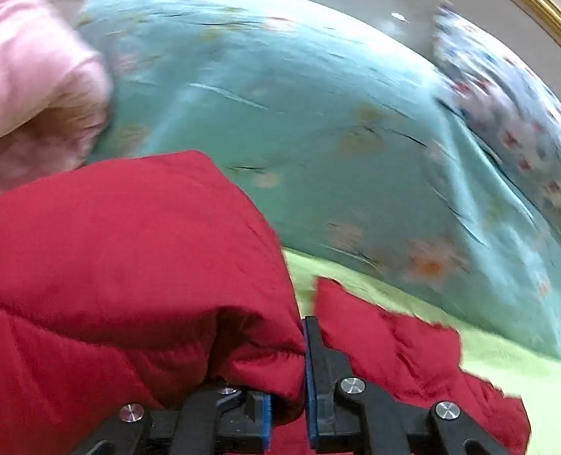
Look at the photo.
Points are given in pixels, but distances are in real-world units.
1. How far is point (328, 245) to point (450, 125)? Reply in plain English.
approx 24.1 centimeters
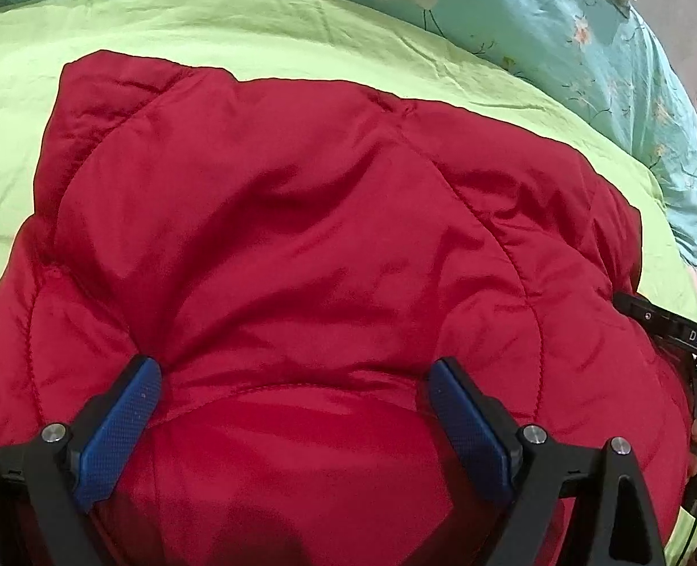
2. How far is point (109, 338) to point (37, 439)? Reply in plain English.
approx 5.2 centimeters
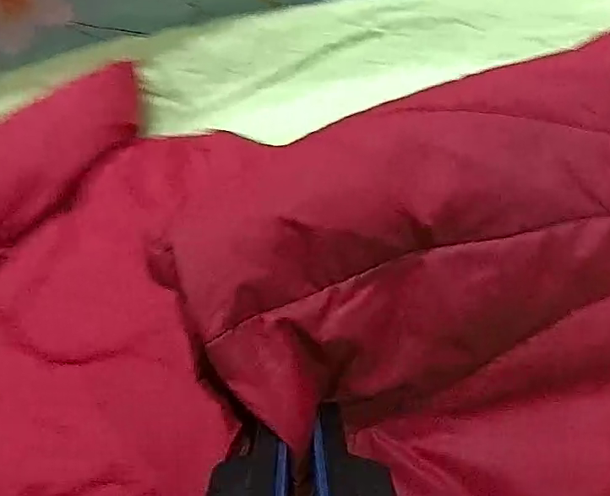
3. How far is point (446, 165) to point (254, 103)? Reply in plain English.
approx 25.1 centimeters
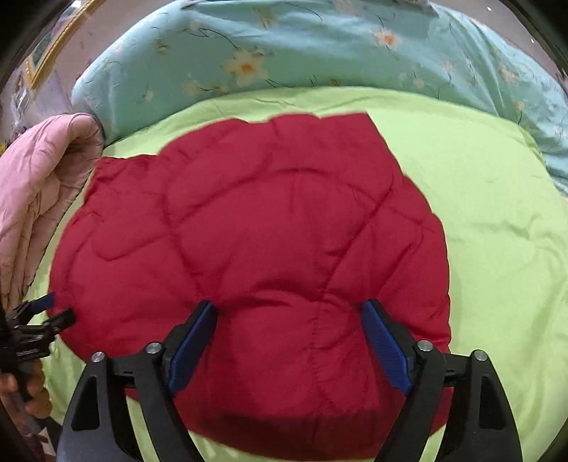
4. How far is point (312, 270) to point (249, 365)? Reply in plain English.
approx 5.5 centimeters
